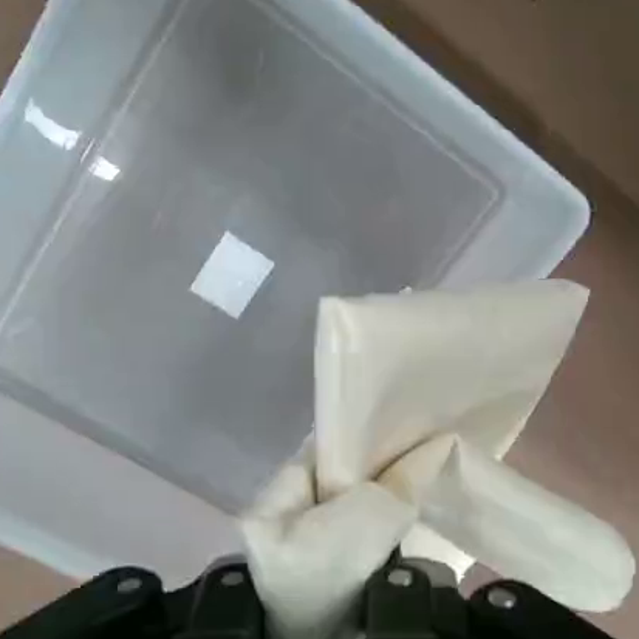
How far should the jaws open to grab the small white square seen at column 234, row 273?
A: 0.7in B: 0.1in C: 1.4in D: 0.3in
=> C
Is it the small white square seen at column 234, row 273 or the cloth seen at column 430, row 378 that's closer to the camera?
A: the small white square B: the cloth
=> B
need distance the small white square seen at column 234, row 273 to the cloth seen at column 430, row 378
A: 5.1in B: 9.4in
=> B
